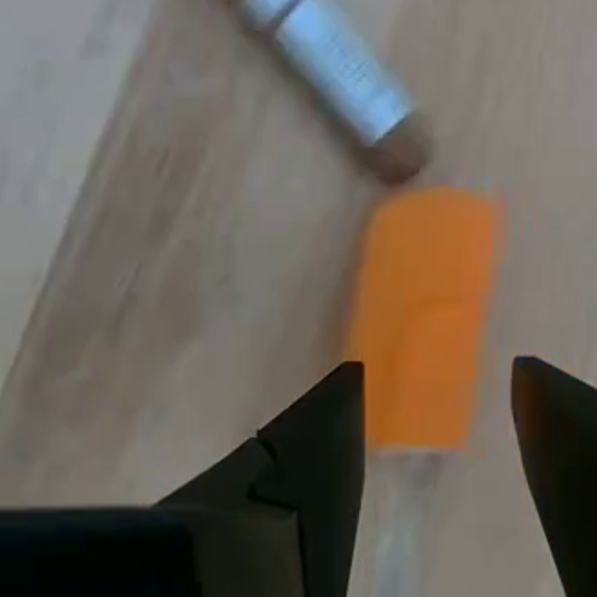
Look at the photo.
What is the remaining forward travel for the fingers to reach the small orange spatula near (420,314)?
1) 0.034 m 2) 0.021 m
2
